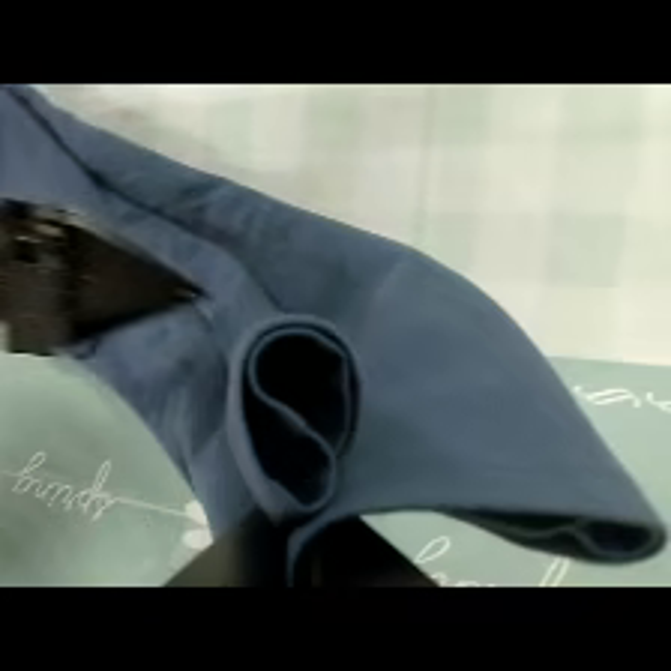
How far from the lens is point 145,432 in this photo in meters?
0.50

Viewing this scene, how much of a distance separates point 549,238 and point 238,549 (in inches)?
12.23

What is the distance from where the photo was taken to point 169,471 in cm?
49.0

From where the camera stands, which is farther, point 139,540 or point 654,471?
point 139,540

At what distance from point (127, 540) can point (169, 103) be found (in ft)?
1.05

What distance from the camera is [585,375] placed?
1.240 feet

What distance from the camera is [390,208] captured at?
1.407ft

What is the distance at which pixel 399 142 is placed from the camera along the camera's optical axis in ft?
1.41

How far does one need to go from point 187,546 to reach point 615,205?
344 millimetres

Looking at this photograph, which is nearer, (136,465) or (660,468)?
(660,468)

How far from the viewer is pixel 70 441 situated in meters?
0.53

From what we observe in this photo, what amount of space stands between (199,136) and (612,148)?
271 mm

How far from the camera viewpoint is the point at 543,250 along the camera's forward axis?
0.39 meters

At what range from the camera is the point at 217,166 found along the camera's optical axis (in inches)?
19.06

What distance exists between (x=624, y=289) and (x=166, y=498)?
1.061 feet

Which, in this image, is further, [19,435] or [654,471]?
[19,435]

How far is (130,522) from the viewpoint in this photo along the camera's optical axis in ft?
1.64

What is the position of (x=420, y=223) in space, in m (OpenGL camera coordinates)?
(0.079, 0.092, -0.421)

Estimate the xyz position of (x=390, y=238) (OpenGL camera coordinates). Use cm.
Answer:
(6.2, 8.4, -42.8)

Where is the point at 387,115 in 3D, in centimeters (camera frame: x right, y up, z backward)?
(6.1, 16.2, -43.2)
